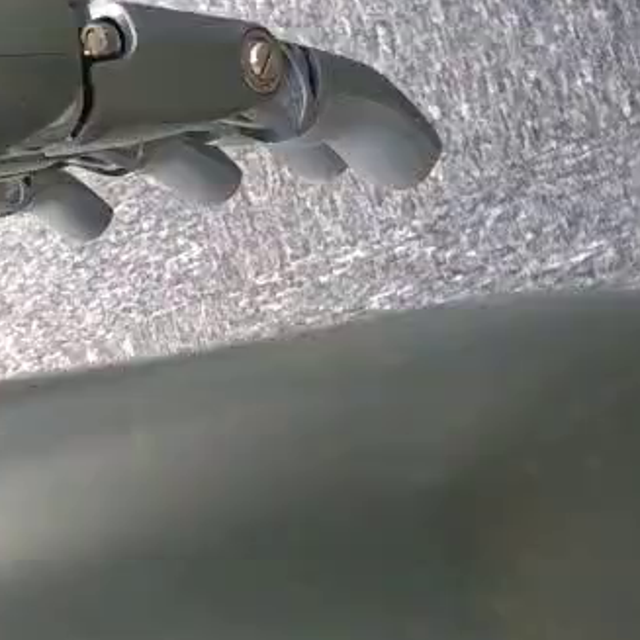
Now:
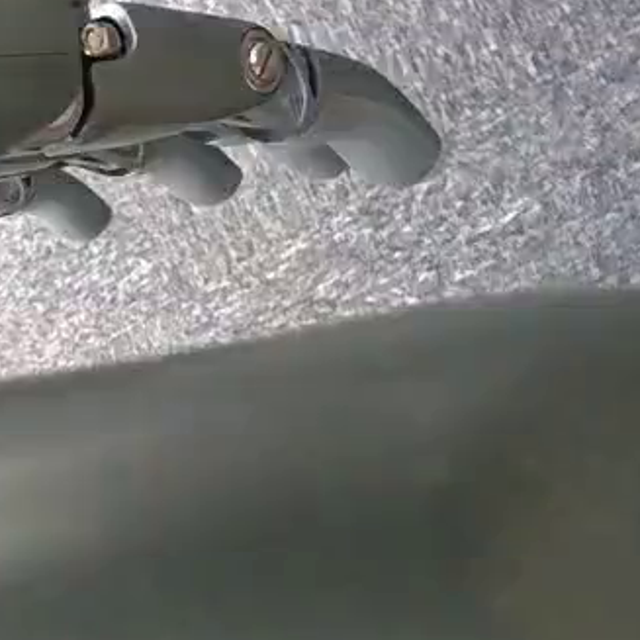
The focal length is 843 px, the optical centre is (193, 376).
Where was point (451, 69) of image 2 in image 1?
[540, 95]
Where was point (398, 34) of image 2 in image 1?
[488, 50]
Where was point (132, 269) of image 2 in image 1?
[181, 250]
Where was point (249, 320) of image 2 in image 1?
[297, 319]
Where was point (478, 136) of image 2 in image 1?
[560, 169]
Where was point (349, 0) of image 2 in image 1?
[441, 8]
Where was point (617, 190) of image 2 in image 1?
out of view
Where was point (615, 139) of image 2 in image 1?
out of view
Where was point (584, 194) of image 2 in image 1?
out of view
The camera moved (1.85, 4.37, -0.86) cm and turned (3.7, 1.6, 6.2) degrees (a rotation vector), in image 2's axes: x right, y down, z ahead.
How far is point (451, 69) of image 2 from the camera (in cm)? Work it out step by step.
Match in image 1: (540, 95)
Lens distortion: small
With the camera's turn undone = (540, 95) rotated by (-3.7, -1.6, -6.2) degrees = (478, 124)
Disparity in y = 124 − 69 = 55 px
Pixels from centre = 124 − 376 = -252 px
Depth = (focal length × move down − pixels from centre × move ahead) / disparity = (843 × 4.37 − (-252) × (-0.86)) / 55 = (3683.91 − 216.72) / 55 = 3467.19 / 55 = 63.0 cm
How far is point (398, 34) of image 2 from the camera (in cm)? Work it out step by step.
Match in image 1: (488, 50)
Lens distortion: small
With the camera's turn undone = (488, 50) rotated by (-3.7, -1.6, -6.2) degrees = (423, 86)
Disparity in y = 86 − 34 = 52 px
Pixels from centre = 86 − 376 = -290 px
Depth = (focal length × move down − pixels from centre × move ahead) / disparity = (843 × 4.37 − (-290) × (-0.86)) / 52 = (3683.91 − 249.4) / 52 = 3434.51 / 52 = 66.0 cm
